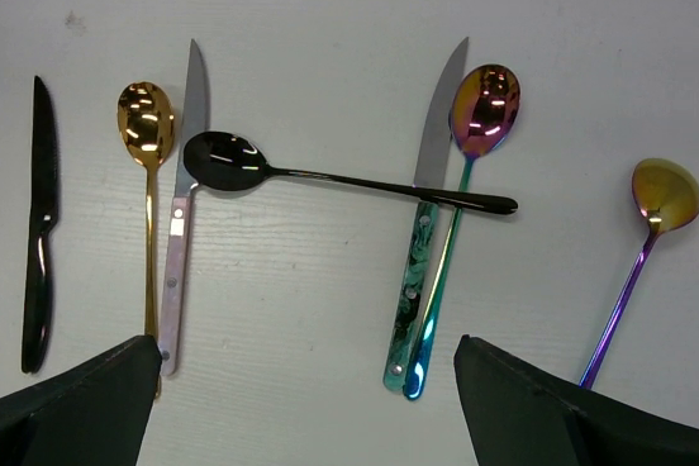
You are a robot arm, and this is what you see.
Q: With a dark bar growing down from the image's top, would the teal-handled knife located at x=436, y=143 stay uncovered longer than the black knife located at x=38, y=302?
A: no
Q: If the gripper's shell got scuffed by the black spoon located at x=222, y=160, which side, left or right in the camera's view, would the scuff most likely be on?
A: left
Q: If this shot were printed on clear film and looked at from the front, would the teal-handled knife located at x=436, y=143 appear on the right or left of the pink-handled knife located at x=196, y=96?
A: right
Q: Which side of the frame should the arm head for if it wants to touch the pink-handled knife located at x=196, y=96: left or right?
A: left
Q: If I put my fingers on the left side of the iridescent spoon located at x=666, y=191, from the camera's view, are they between the iridescent spoon located at x=666, y=191 and the black knife located at x=38, y=302?
A: yes
Q: Looking at this photo directly, which side of the picture is the black spoon located at x=222, y=160 on, right or left?
A: left
